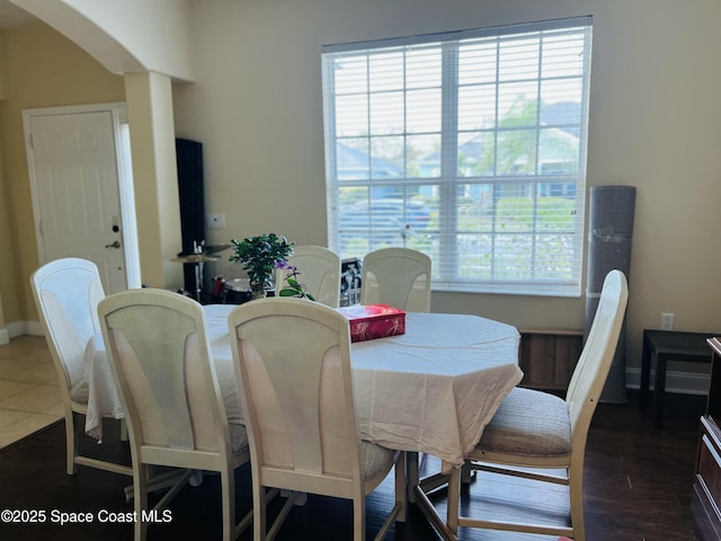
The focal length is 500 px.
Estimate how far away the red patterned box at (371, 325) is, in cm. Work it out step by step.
Opposite edges: (348, 324), (405, 316)
True span ≈ 23.9 cm
Span in pixels = √((405 − 348)² + (324 − 316)²) = 58 px
Distance from the camera = focal length × true span / span in pixels = 500 × 23.9 / 58 = 206.0 cm
